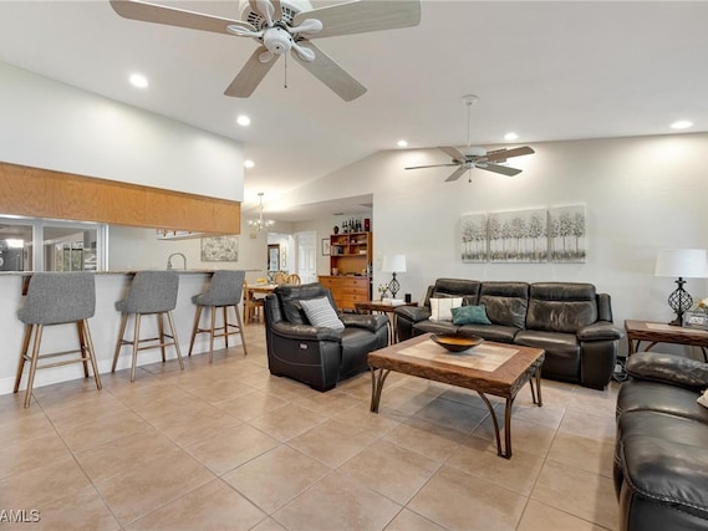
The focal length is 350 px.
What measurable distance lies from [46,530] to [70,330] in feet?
7.96

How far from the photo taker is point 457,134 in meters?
4.52

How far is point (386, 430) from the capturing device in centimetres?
242

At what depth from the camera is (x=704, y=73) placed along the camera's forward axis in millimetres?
2618

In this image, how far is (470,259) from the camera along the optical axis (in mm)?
5025

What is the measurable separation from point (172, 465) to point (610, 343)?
3604 millimetres

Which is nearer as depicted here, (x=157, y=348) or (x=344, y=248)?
(x=157, y=348)

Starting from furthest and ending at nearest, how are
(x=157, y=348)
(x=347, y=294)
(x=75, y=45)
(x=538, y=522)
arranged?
(x=347, y=294) → (x=157, y=348) → (x=75, y=45) → (x=538, y=522)

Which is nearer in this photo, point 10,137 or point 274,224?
point 10,137

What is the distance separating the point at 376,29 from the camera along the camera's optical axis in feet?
5.35

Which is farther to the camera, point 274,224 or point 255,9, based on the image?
point 274,224

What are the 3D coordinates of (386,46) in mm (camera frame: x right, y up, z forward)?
(244, 1652, 2627)

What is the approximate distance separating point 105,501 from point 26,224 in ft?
13.2

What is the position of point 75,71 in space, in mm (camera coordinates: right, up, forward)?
(-2582, 1797, 3209)

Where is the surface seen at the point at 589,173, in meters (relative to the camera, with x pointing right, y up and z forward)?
(2.88, 1.13, 4.28)

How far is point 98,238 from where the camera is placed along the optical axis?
15.7ft

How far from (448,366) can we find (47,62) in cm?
423

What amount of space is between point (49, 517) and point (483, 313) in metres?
3.97

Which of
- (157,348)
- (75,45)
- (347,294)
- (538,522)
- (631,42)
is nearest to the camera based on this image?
(538,522)

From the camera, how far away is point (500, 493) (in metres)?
1.78

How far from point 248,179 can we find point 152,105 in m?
2.67

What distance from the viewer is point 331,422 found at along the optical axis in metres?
2.54

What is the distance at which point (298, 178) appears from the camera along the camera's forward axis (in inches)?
262
